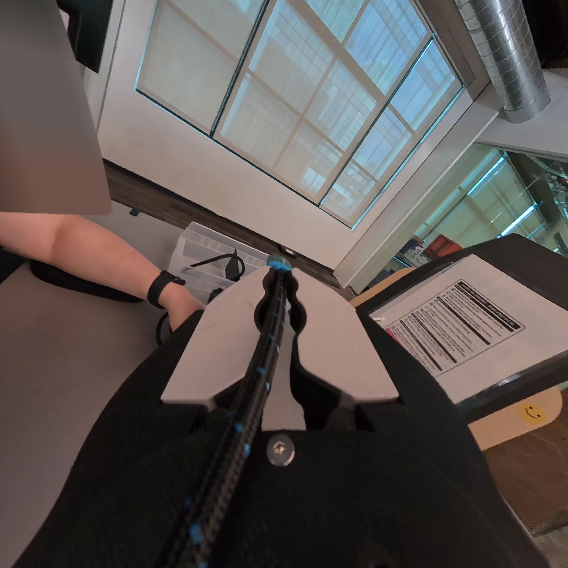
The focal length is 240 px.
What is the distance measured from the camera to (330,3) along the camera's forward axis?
2.164 m

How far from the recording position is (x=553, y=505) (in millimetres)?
1653

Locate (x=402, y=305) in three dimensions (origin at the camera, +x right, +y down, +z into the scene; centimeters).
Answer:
(25.4, 4.6, 50.9)

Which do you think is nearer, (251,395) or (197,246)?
(251,395)

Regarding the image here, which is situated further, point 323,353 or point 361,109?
point 361,109

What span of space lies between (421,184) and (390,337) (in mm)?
3757

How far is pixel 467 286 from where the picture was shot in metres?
0.451

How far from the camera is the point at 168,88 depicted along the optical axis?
7.306ft

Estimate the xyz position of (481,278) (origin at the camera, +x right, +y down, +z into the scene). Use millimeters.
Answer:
(367, -10, 443)

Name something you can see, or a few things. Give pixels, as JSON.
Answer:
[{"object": "black cable", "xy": [270, 338]}]

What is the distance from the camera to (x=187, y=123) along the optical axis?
7.786 ft

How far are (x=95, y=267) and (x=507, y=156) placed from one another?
199.09 inches

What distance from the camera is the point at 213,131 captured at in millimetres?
2493

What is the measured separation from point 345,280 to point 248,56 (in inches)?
112.75

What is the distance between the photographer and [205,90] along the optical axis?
2299mm

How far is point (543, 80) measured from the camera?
222.8cm

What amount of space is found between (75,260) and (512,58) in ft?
11.230

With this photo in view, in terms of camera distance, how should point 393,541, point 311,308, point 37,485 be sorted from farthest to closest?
point 37,485 > point 311,308 > point 393,541
